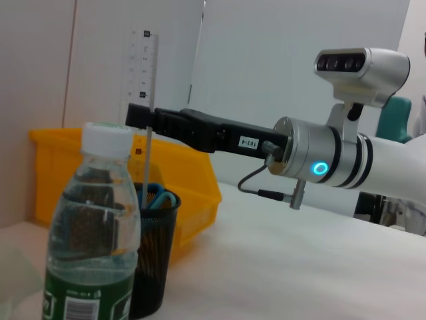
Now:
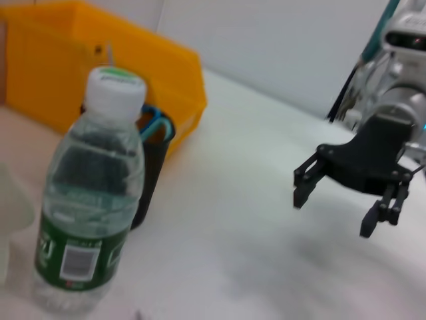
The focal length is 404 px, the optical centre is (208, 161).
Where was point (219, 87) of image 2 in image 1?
[240, 197]
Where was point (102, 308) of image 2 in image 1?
out of view
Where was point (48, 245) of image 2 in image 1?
[50, 304]
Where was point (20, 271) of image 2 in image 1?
out of view
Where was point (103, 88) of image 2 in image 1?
[94, 130]
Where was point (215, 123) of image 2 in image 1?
[236, 224]
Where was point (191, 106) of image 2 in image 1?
[206, 202]
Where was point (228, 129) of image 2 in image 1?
[250, 228]
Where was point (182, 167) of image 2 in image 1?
[203, 260]
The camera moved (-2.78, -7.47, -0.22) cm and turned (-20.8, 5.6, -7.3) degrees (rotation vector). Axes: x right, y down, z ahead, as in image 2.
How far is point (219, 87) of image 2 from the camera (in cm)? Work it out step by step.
Same point in image 1: (240, 197)
Lens distortion: small
Without the rotation = (240, 197) rotated by (20.8, -5.6, 7.3) degrees = (205, 49)
Parallax in y = 49 − 87 = -38 px
Pixels from centre = 49 − 161 = -112 px
Depth = (focal length × move down − pixels from centre × move ahead) ÷ parallax = (404 × (-7.47) − (-112) × (-0.22)) ÷ (-38) = (-3017.88 − 24.64) ÷ (-38) = -3042.52 ÷ (-38) = 80.1 cm
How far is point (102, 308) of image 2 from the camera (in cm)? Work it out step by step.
Same point in image 1: out of view, so can't triangulate
Depth by eye ≈ 30.6 cm
